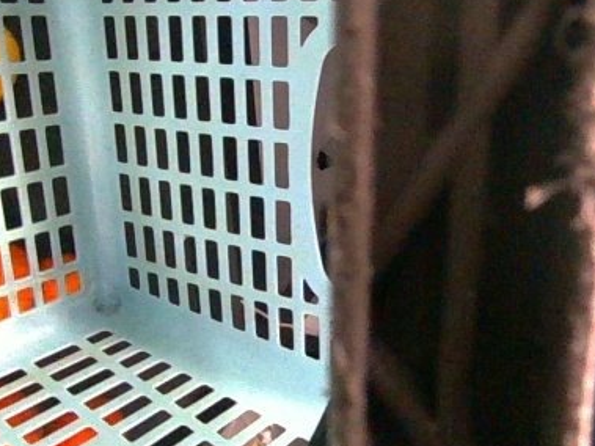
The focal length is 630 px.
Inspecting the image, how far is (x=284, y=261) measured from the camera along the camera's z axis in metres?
0.295

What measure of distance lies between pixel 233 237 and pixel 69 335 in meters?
0.114

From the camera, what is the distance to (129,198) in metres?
0.341

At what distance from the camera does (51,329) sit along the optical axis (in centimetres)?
34.8

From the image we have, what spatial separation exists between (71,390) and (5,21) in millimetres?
177

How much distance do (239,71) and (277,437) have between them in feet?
0.536

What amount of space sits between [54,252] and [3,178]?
4.9cm

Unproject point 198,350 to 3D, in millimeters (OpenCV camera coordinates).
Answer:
(-51, 67, 332)

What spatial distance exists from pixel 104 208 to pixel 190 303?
7.2cm

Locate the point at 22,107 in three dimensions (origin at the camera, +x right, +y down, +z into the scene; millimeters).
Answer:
(-134, -57, 315)

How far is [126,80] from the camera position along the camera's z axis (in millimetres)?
318

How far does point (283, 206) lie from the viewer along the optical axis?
287 mm

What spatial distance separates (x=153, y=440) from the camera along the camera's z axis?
28.1cm

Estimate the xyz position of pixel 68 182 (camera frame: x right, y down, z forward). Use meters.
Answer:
(-0.121, -0.021, 0.340)

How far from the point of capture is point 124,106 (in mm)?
324

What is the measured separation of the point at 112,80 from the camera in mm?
323

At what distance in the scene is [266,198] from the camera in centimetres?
29.1

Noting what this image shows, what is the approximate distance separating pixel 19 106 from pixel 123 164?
0.056m
